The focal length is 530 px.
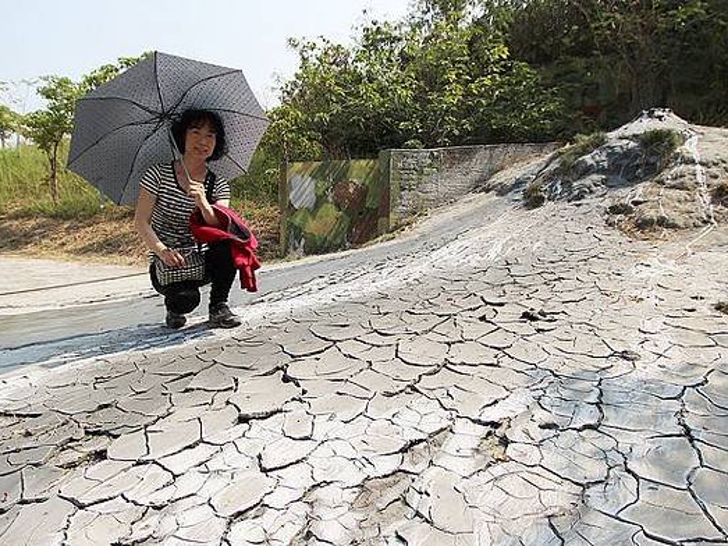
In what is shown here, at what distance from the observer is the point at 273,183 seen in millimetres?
11208

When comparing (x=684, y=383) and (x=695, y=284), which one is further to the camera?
(x=695, y=284)

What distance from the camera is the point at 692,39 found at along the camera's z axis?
31.9 feet

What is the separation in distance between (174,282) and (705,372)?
231cm

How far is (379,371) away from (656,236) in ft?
10.3

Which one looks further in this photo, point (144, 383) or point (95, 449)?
point (144, 383)

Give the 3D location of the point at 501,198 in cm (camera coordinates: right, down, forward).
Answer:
(174, -94, 669)

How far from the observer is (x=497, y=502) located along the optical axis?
1419 mm

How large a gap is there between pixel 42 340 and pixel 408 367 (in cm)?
226

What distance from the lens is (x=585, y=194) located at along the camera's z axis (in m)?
5.35

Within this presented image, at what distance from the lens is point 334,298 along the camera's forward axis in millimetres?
3351

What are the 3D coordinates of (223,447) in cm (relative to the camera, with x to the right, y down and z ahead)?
(-44, 54, 166)

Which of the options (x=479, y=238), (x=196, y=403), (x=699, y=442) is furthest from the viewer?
(x=479, y=238)

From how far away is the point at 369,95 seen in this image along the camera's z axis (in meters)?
8.99

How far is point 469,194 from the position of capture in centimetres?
765

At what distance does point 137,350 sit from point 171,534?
4.44 feet

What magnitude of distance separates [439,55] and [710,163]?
5497 mm

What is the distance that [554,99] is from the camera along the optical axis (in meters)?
9.40

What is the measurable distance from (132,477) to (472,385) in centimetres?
119

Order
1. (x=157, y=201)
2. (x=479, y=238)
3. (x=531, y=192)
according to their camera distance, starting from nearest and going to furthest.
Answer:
(x=157, y=201), (x=479, y=238), (x=531, y=192)

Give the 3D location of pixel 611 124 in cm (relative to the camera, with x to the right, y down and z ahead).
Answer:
(474, -284, 1016)

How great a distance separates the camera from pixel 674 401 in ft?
5.98

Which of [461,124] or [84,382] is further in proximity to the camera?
[461,124]
